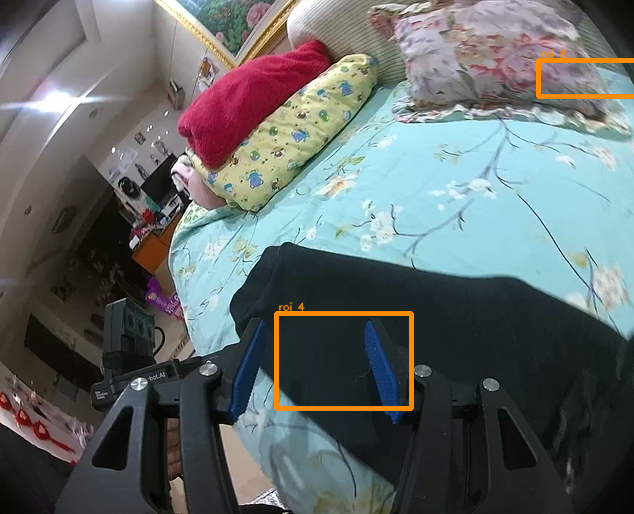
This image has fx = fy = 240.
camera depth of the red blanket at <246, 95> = 446 mm
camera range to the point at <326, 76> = 452 mm
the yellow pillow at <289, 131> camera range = 478 mm
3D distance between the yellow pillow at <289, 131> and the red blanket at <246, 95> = 141 mm
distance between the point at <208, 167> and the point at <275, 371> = 463 mm
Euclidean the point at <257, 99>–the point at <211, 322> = 482 mm
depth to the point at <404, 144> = 338 mm
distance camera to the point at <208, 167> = 487 mm
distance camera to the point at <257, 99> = 457 mm
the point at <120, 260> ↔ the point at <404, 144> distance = 4602 mm
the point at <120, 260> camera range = 3283 mm
